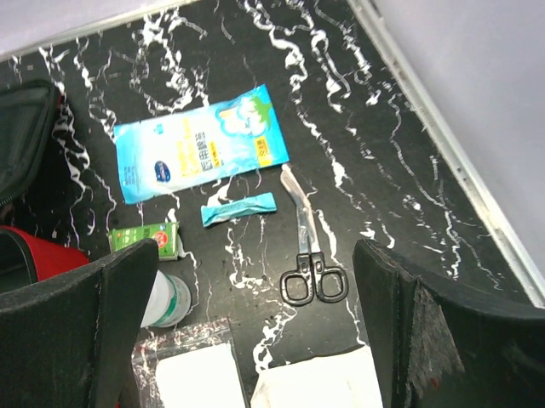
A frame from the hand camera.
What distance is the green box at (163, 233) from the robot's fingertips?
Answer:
roughly 189 millimetres
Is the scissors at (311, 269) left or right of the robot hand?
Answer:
right
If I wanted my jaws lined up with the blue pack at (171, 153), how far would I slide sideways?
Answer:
left by 95 millimetres
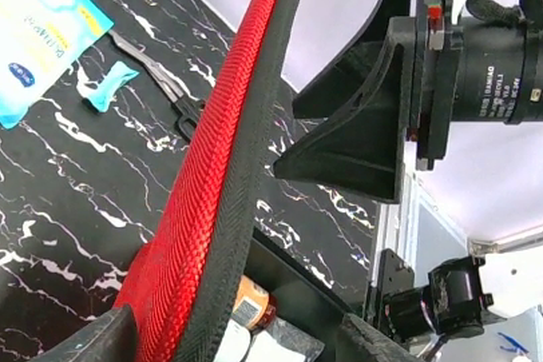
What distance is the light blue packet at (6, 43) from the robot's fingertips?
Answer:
roughly 395 millimetres
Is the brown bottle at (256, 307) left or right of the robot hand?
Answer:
right
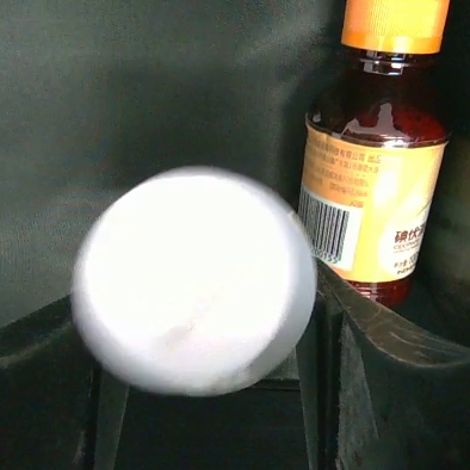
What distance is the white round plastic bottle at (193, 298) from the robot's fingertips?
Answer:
roughly 70 millimetres
